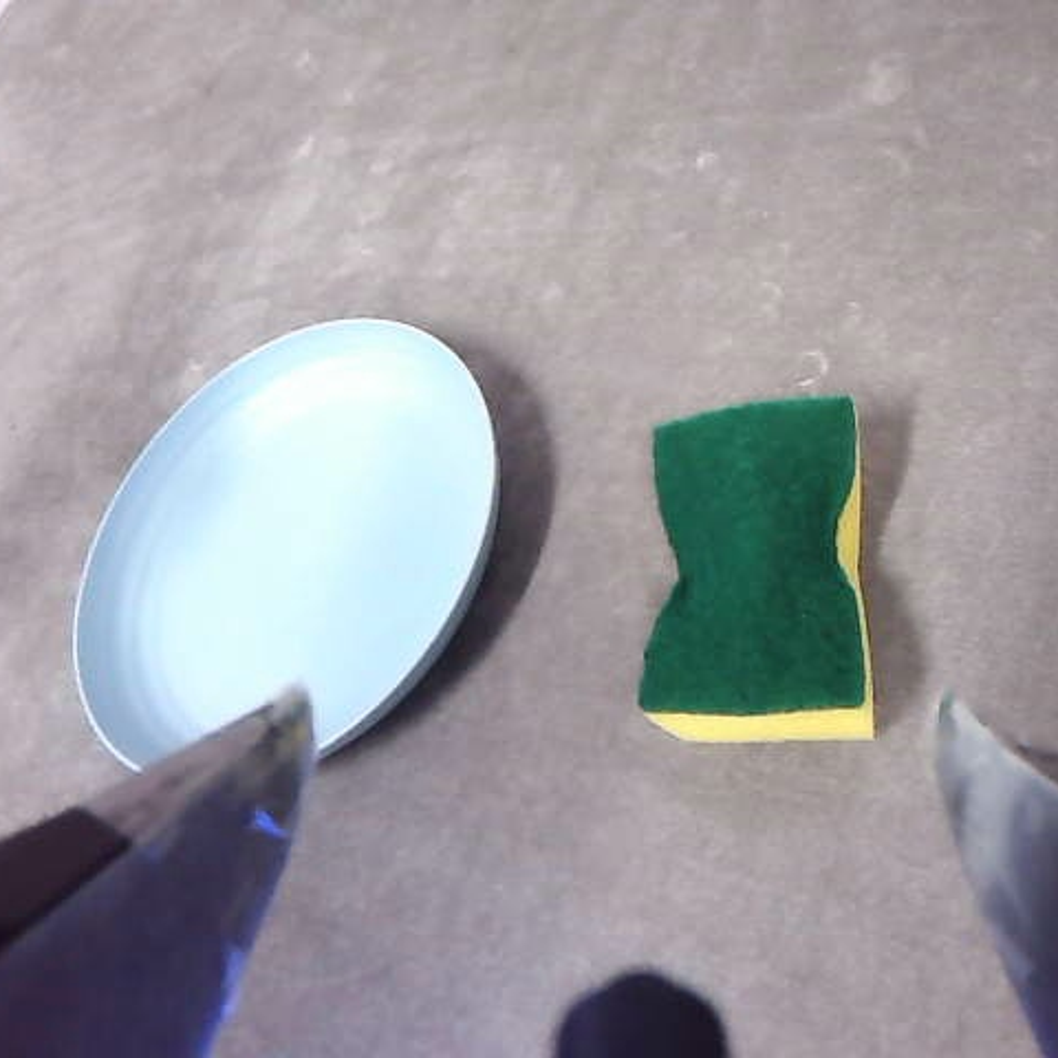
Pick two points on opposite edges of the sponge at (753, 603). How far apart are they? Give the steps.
Actual span ~ 10.4 cm
Endpoints: (748, 404), (757, 741)
Apparent span = sqrt((757 - 748)**2 + (741 - 404)**2) = 337 px
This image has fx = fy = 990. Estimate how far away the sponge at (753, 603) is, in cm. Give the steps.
Distance = focal length * actual span / apparent span = 990 * 10.4 / 337 = 30.6 cm
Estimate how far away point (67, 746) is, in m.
0.421
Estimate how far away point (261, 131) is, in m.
0.576
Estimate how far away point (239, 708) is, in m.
0.387
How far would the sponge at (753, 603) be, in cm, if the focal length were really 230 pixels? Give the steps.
Distance = focal length * actual span / apparent span = 230 * 10.4 / 337 = 7.1 cm
